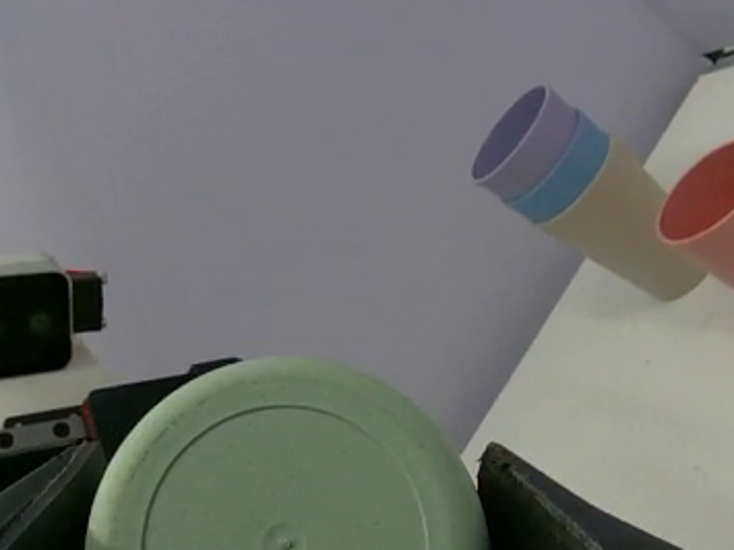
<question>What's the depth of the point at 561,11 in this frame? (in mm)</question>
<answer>From the viewpoint of this photo, the point at 561,11 is 853 mm away.</answer>
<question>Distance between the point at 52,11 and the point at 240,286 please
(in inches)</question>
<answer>The vector from the point at 52,11 to the point at 240,286 has a length of 11.5 in.</answer>
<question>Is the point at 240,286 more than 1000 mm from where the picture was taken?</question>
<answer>nope</answer>
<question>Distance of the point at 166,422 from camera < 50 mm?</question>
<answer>nope</answer>
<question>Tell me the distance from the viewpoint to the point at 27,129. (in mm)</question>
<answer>The point at 27,129 sits 706 mm from the camera.</answer>
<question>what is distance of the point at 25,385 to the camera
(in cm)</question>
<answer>Relative to the camera, the point at 25,385 sits at a depth of 27.6 cm.</answer>
